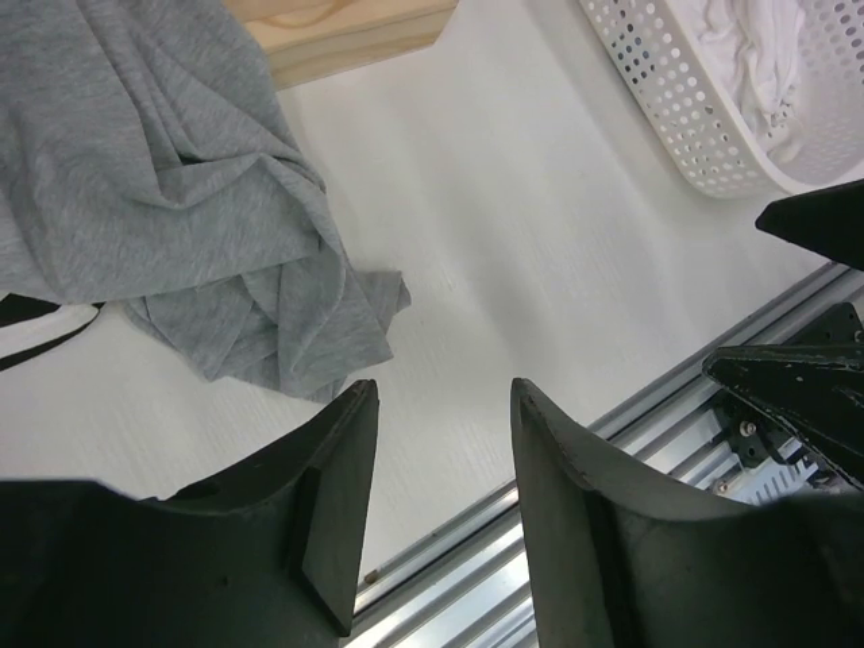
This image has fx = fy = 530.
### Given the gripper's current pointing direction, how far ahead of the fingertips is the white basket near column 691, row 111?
About 11.4 inches.

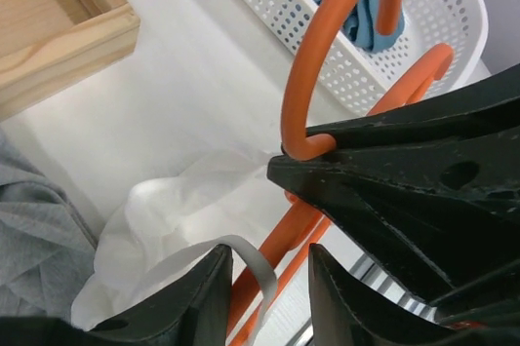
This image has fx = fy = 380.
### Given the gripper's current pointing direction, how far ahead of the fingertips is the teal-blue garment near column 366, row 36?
About 14.5 inches.

